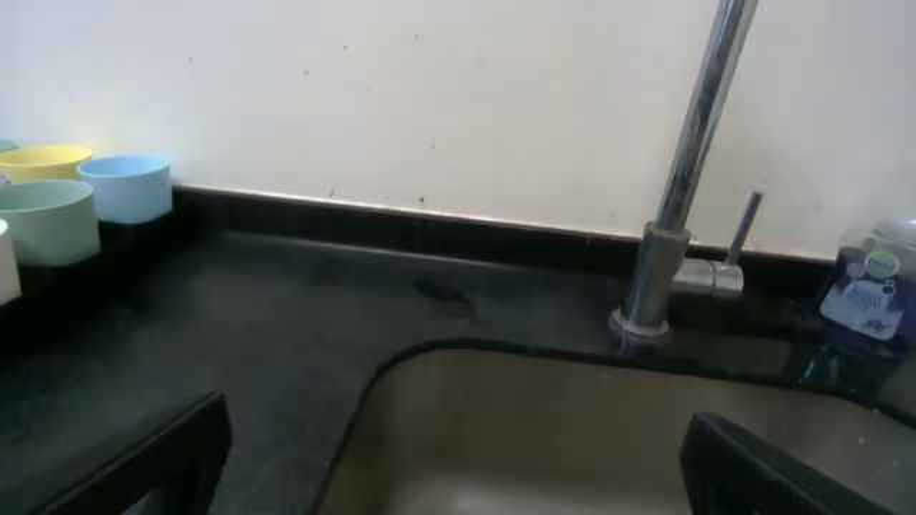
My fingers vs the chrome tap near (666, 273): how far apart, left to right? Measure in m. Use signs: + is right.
0.171
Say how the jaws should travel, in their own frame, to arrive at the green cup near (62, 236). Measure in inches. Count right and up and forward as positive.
[-12.7, -3.3, 10.4]
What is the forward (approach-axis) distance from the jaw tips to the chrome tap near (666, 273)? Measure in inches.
10.8
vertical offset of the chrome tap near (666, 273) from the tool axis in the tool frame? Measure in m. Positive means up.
-0.119
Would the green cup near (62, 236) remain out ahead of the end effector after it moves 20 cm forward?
yes
